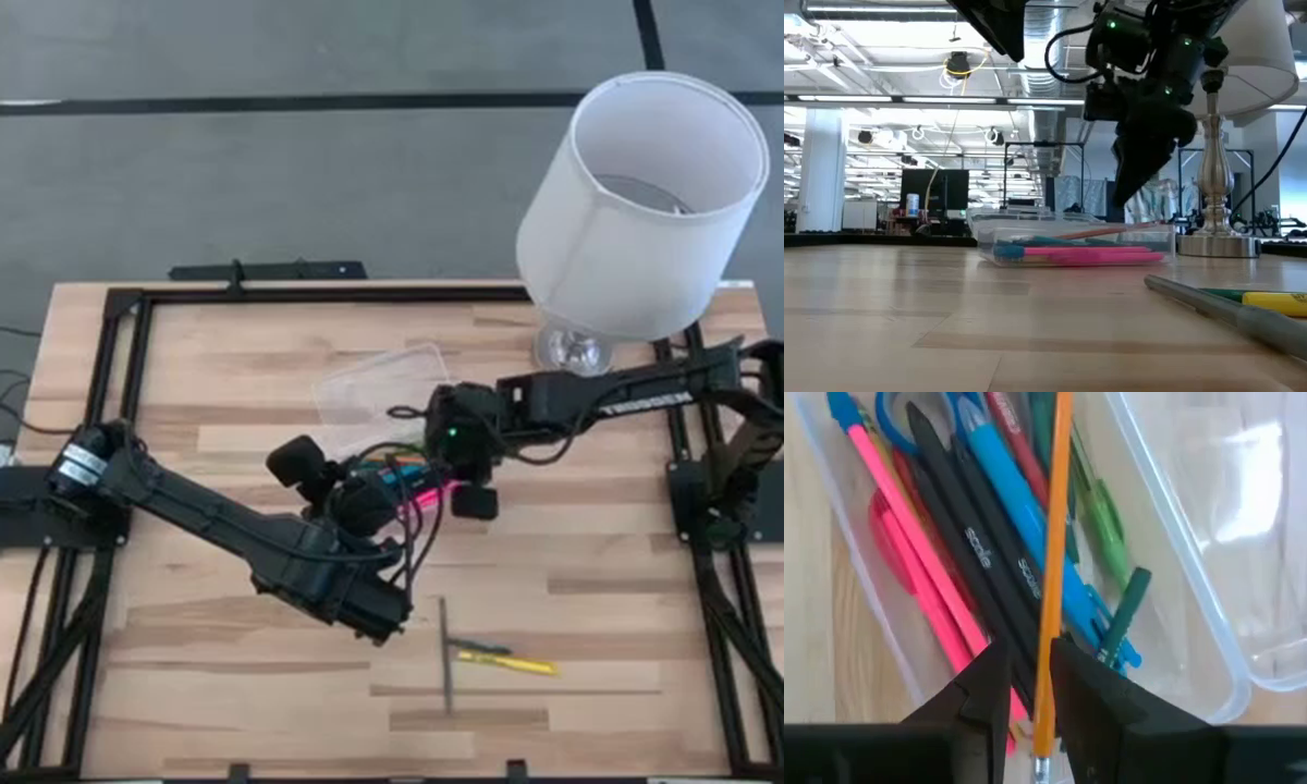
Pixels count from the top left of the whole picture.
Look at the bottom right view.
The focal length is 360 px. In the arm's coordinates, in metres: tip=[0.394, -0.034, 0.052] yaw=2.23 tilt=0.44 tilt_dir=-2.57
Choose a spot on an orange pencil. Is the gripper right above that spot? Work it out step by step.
Orange pencil: at (1053, 522)
Where the gripper would land: (1019, 643)
Offset right in the picture ≈ 0.013 m
Offset up in the picture ≈ 0.049 m
Picture right, in the arm's axes = (cos(yaw), sin(yaw)) = (cos(2.23), sin(2.23)) = (-0.612, 0.790)
Picture up, in the arm's axes = (-sin(yaw), cos(yaw)) = (-0.790, -0.612)
Move = offset right × picture right + offset up × picture up = 0.013 × (-0.612, 0.790) + 0.049 × (-0.790, -0.612) = (-0.047, -0.020) m
Goal = tip + move = (0.394, -0.034) + (-0.047, -0.020) = (0.347, -0.054) m
Distance to move = √((-0.047)² + (-0.020)²) = 0.051 m
Lined up (within 0.02 m)? 0.051 ≥ 0.02, so no
